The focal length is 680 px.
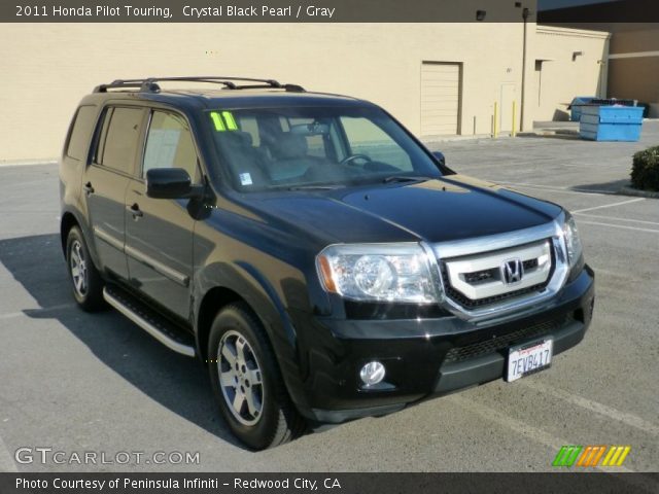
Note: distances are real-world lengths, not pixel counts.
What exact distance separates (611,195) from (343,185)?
918 cm

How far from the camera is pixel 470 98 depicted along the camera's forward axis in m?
29.5

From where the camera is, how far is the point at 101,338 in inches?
206

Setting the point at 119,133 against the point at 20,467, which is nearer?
the point at 20,467

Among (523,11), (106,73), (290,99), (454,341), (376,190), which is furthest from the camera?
(523,11)

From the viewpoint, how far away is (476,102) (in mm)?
29797

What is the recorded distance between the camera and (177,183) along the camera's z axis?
3715 mm

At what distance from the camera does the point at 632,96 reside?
4359 centimetres

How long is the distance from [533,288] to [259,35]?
21036 millimetres

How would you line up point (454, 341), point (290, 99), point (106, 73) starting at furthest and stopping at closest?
point (106, 73) → point (290, 99) → point (454, 341)

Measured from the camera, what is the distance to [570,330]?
3584 millimetres

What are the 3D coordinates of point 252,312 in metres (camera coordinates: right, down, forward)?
(-0.38, 0.33, 3.38)

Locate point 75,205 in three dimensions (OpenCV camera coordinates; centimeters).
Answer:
(-214, -35, 570)

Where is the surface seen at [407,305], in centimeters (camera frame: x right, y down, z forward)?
(35, 26, 305)

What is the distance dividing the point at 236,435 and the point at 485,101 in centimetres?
2857

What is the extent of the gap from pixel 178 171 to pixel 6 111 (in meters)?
17.7

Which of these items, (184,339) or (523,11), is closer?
(184,339)

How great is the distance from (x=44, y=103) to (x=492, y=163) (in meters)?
12.8

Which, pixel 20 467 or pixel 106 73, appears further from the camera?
pixel 106 73

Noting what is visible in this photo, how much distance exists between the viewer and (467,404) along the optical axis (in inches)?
158

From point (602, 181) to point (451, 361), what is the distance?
11.9 metres

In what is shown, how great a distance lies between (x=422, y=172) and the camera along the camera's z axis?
4.58 m

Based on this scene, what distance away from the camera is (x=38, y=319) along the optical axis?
573 cm
